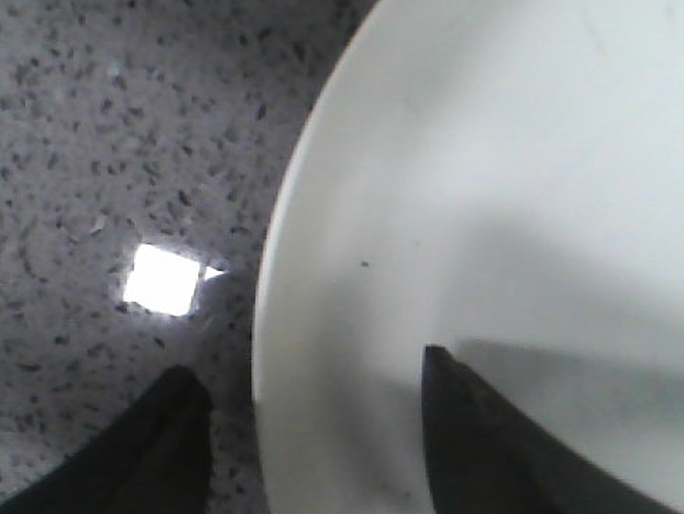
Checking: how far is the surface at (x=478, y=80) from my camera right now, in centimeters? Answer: 11.6 cm
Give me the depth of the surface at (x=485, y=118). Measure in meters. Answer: 0.118 m
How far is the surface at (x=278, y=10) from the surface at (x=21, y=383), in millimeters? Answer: 84 mm
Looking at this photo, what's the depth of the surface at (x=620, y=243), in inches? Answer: 4.8 in
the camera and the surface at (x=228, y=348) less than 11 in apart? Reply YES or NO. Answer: YES
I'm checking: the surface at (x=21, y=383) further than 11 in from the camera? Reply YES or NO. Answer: NO
